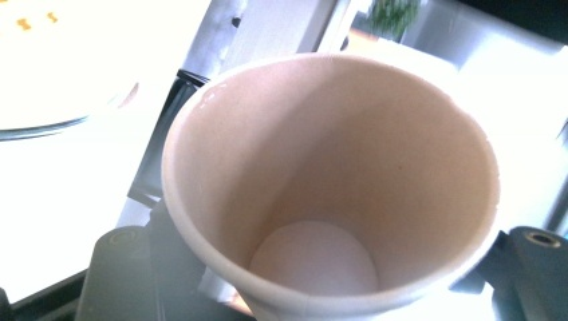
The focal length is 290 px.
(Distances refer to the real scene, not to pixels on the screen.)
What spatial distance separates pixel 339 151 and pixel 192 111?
6.5cm

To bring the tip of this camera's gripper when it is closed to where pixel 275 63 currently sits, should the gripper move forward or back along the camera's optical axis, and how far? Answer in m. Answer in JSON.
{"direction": "back", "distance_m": 0.023}

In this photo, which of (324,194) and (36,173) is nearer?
(324,194)

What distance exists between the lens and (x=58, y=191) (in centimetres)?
28.2

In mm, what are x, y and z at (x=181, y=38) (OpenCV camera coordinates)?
(-131, -157, 372)

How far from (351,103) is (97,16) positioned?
0.117m

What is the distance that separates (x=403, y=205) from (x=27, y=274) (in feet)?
1.196

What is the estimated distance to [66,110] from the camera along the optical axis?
109 mm

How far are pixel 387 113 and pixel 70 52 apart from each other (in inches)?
5.12

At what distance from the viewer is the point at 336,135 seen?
0.374 ft

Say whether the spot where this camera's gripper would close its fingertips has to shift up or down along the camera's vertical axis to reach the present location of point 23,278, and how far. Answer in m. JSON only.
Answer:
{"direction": "down", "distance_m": 0.111}

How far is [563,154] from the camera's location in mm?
1718

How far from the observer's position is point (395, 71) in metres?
0.086

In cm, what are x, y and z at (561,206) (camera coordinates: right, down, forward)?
(165.0, 27.7, 171.5)

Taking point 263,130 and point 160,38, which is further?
point 160,38

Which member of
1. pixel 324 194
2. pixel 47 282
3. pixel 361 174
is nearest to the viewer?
pixel 361 174

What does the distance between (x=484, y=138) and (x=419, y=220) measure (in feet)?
0.112

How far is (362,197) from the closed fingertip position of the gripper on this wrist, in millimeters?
32

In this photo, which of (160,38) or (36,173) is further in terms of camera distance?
(160,38)

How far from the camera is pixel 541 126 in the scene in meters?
1.734

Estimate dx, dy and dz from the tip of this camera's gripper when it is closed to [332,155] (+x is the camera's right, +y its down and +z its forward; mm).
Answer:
(12, -8, 11)

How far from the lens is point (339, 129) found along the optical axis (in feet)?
0.364

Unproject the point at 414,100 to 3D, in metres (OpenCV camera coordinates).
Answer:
(0.039, -0.018, 0.086)

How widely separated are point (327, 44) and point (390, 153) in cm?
152.3

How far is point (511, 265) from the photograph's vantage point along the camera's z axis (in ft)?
0.207

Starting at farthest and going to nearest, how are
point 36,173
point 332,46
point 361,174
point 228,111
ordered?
point 332,46 > point 36,173 > point 361,174 > point 228,111

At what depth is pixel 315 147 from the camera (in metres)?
0.121
